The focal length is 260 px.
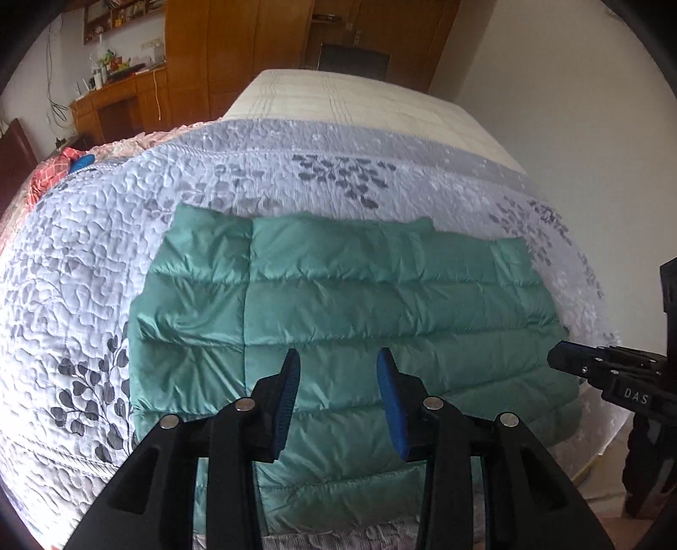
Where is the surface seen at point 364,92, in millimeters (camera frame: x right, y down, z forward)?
(91, -668, 700)

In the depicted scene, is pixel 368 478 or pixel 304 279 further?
pixel 304 279

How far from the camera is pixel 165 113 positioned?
1.383 m

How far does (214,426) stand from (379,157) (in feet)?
1.564

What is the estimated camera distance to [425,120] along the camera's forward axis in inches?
25.26

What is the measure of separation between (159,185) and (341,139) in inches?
13.20

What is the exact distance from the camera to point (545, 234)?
443 mm

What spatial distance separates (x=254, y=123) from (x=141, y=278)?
36.5 centimetres

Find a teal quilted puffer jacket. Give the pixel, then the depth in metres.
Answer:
(359,287), 0.230 metres

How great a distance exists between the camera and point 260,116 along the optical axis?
46.9cm

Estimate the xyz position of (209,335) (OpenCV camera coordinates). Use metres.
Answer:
(-0.105, 0.039, 0.191)

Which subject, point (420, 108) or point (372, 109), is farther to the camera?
point (420, 108)

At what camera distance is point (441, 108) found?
0.809 m

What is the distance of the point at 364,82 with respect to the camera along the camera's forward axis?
79.0 centimetres

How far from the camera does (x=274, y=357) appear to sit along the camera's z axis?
194 mm

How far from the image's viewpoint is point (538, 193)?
568mm

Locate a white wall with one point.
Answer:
[571, 105]

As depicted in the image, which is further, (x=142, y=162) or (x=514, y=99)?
(x=514, y=99)

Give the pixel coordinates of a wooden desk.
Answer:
(127, 97)

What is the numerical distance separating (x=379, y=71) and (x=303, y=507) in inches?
67.96
